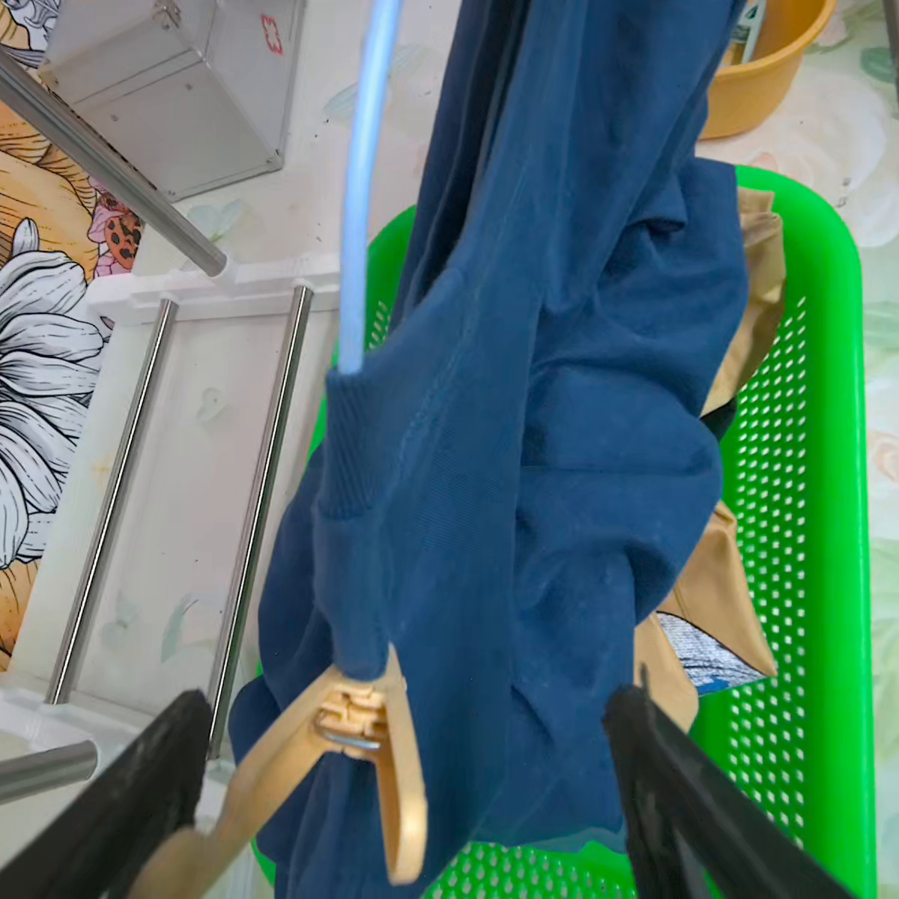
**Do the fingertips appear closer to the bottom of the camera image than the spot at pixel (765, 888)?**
No

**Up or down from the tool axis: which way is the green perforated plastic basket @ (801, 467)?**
Down

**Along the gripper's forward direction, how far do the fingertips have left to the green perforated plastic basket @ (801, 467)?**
13.0 cm

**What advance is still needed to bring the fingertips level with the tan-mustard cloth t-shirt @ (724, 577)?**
9.9 cm

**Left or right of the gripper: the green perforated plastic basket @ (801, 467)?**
Right

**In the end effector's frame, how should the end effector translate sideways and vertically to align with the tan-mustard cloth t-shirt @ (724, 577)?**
12.7 cm to the right, 5.5 cm down

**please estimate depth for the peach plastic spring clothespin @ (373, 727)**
10.1 cm

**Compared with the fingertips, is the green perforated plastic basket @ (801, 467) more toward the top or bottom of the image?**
Top

